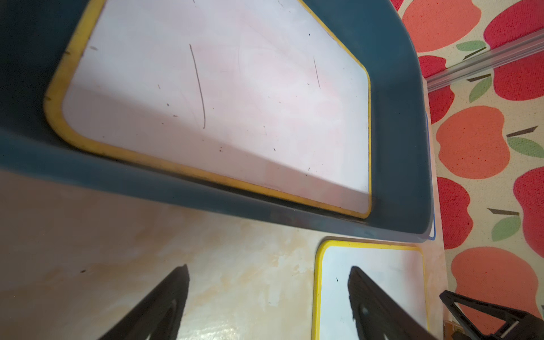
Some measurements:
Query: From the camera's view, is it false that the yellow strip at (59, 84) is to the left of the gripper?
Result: no
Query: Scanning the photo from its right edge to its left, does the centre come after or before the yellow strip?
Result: before
